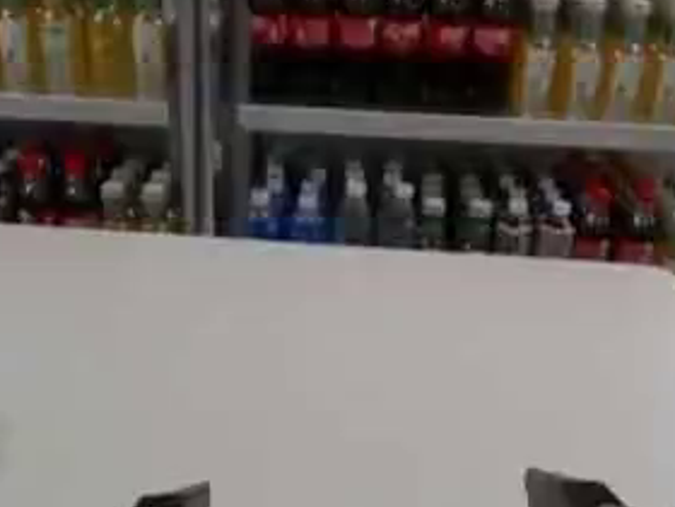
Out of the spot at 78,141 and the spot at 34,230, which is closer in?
The spot at 34,230, it seems.

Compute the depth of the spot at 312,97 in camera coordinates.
Depth: 4.4 feet.

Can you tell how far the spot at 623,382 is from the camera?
It's 1.6 feet away.

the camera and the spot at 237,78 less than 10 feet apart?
Yes

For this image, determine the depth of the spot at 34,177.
4.6 feet from the camera.

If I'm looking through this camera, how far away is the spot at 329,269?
It's 2.0 feet away.

